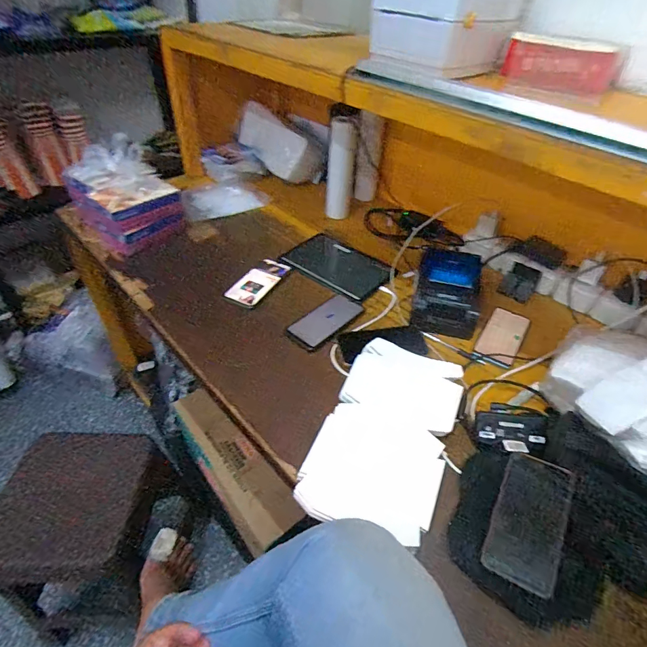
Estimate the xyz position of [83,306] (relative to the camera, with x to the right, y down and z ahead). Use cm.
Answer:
(-87.5, -6.3, 144.3)

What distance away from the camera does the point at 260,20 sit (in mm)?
1209

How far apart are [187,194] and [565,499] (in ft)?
3.496

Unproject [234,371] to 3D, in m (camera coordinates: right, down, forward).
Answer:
(-0.160, 0.087, 0.717)

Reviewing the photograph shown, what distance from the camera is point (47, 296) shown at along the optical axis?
161.7 centimetres

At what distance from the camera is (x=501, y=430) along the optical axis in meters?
0.590

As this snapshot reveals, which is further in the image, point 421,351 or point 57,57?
point 57,57

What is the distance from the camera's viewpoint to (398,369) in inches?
27.22

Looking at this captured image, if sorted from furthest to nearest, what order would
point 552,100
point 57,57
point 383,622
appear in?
point 57,57
point 552,100
point 383,622

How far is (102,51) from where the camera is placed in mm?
1476

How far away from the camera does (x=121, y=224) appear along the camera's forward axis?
2.902ft

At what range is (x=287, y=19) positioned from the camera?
1242mm

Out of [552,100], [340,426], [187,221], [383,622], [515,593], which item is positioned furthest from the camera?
[187,221]

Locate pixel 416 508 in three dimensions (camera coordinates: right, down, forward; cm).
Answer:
(12.3, 24.6, 52.7)

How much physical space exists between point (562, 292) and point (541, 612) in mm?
634

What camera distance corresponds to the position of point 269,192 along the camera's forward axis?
116.1 centimetres

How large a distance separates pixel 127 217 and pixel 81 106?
955 mm

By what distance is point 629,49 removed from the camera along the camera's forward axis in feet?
2.223

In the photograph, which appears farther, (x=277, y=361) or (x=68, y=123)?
(x=68, y=123)

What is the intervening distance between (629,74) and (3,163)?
175.8 cm

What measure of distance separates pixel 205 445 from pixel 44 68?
1.354 meters

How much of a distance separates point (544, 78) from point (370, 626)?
0.839m

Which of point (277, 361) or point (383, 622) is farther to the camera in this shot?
point (277, 361)
